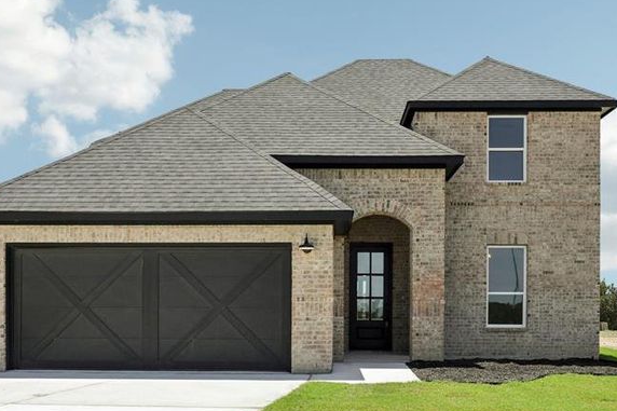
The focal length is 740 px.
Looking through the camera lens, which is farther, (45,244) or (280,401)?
(45,244)

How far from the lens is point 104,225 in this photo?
14.0 metres

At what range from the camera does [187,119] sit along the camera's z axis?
55.2 feet

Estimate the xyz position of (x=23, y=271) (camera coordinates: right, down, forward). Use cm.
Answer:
(-548, 126, 1431)

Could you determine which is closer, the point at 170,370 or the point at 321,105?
the point at 170,370

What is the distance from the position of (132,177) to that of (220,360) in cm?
407

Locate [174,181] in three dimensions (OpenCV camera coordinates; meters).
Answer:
(-2.65, -0.47, 14.64)

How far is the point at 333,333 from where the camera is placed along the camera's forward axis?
15.8m

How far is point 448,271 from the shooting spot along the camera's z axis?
1728cm

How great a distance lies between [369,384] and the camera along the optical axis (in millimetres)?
12015

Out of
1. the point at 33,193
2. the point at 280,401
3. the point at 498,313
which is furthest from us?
the point at 498,313

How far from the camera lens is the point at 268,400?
33.9ft

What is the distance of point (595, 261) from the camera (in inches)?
684

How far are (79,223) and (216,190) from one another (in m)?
2.64

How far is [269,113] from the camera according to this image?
18.0 m

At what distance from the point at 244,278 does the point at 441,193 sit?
15.8 ft

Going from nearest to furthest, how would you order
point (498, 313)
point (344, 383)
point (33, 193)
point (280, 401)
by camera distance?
point (280, 401), point (344, 383), point (33, 193), point (498, 313)

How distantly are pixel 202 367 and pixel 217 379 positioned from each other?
1.18m

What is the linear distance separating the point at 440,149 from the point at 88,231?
7.42 meters

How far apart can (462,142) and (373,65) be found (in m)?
5.57

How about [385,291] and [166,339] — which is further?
[385,291]

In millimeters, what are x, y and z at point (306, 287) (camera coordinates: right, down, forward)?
(-28, 1516, 13710)

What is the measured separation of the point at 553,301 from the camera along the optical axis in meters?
17.3
